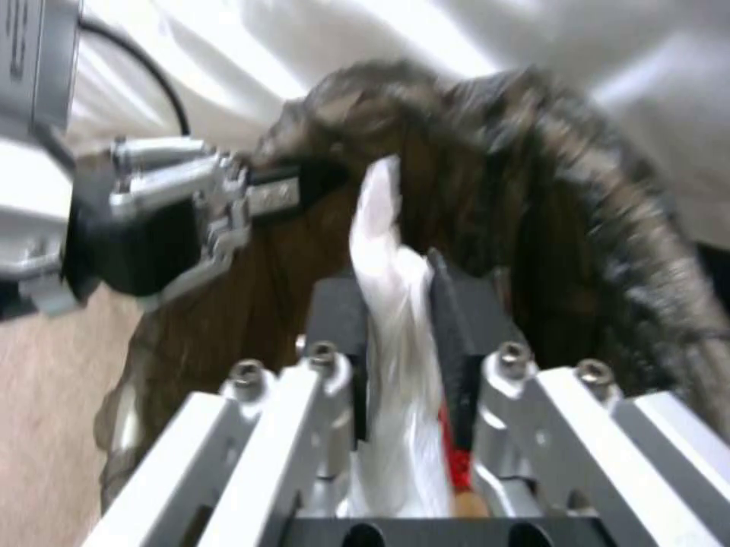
Input: Tell me how far into the scene the spot at pixel column 170, row 217 sits, measured from the camera. Use a full sentence.
Output: In camera coordinates, the spot at pixel column 170, row 217 has a depth of 18.6 cm.
Input: The spot at pixel column 192, row 38 — depth? Use a full sentence.
Output: The distance from the camera to the spot at pixel column 192, row 38 comes out to 32.7 cm.
Input: Estimate, in the real 3D scene, the distance from the spot at pixel column 209, row 220 to the spot at pixel column 170, row 217. Use a full sentence.
Output: The actual distance between the spot at pixel column 209, row 220 and the spot at pixel column 170, row 217 is close to 2.5 cm.
Input: Which is the closer of the two, the spot at pixel column 58, row 248 or the spot at pixel column 592, row 53? Use a full sentence.
Output: Of the spot at pixel column 58, row 248 and the spot at pixel column 592, row 53, the lower depth value goes to the spot at pixel column 58, row 248.
Input: How far would I have to move to get from the spot at pixel column 185, row 208 to the spot at pixel column 186, row 230 in a straight line? Use a full sentence.
Output: Measured in 3D, the distance from the spot at pixel column 185, row 208 to the spot at pixel column 186, row 230 is 0.9 cm.
Input: Tell me the distance between the spot at pixel column 58, row 248 and the spot at pixel column 192, row 38. Use a full sentence.
Output: Measured point to point, the spot at pixel column 58, row 248 and the spot at pixel column 192, row 38 are 22.7 cm apart.
